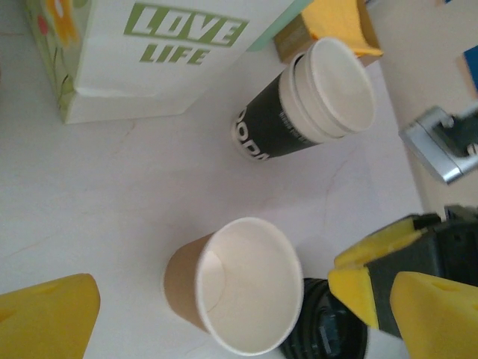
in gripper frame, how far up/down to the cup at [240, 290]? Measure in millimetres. Move 132 mm down.
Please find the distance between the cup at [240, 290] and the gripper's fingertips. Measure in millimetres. 181 mm in a straight line.
